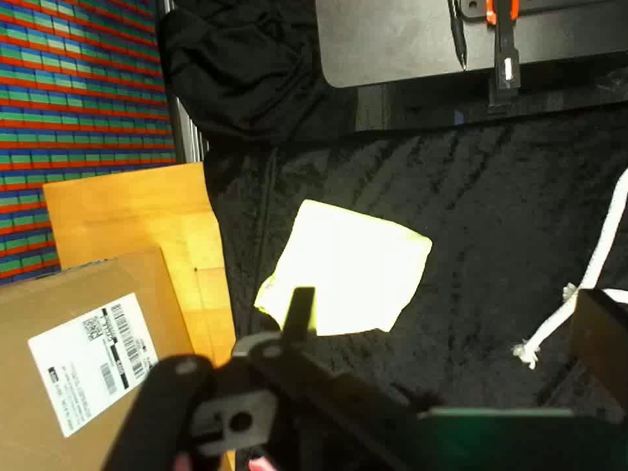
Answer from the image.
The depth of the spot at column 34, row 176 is 102cm.
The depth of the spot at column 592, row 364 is 14cm.
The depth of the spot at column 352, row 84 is 50cm.
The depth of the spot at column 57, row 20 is 111cm.
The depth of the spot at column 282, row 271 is 62cm.
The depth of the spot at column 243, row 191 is 63cm.
